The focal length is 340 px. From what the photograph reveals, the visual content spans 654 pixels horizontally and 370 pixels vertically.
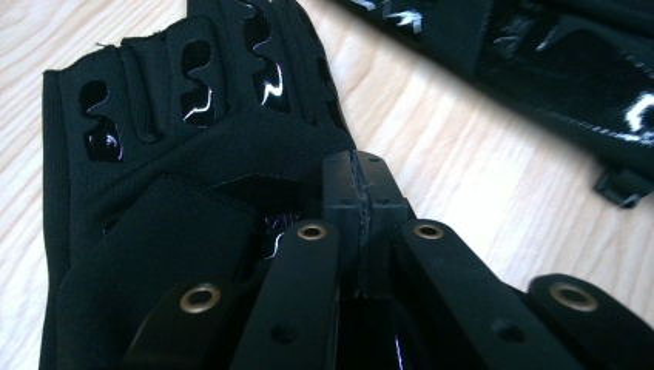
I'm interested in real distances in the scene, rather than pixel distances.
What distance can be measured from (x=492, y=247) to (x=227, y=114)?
0.099 metres

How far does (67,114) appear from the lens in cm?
10.3

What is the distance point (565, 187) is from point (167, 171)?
0.454ft

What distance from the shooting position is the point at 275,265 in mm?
64

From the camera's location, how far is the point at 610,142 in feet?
0.378

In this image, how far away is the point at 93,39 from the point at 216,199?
90 mm

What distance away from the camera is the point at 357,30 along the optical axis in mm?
140

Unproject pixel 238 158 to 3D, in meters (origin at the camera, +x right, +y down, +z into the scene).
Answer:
(-0.028, -0.008, 0.104)

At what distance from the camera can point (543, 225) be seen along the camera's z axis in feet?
0.386

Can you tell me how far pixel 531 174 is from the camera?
12.3 cm

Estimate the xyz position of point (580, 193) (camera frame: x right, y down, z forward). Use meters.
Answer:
(0.093, 0.003, 0.122)

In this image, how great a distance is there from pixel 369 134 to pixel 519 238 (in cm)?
6.4

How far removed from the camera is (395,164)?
121 mm

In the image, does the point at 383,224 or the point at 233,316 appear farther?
the point at 383,224

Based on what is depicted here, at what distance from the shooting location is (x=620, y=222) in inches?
4.71

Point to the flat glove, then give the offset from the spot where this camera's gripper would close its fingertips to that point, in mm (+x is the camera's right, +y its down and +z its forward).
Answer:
(556,62), offset (71, -45, 5)

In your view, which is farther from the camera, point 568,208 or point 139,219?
point 568,208

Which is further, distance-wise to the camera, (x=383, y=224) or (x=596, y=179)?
(x=596, y=179)
